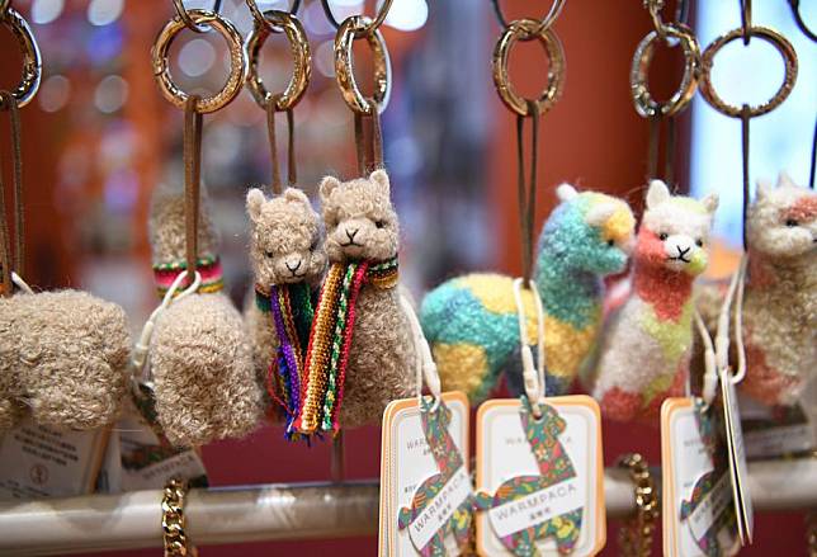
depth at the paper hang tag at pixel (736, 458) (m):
0.457
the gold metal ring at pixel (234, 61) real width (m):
0.038
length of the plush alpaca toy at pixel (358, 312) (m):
0.092
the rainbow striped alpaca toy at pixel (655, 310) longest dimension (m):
0.094
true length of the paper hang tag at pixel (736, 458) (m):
0.073
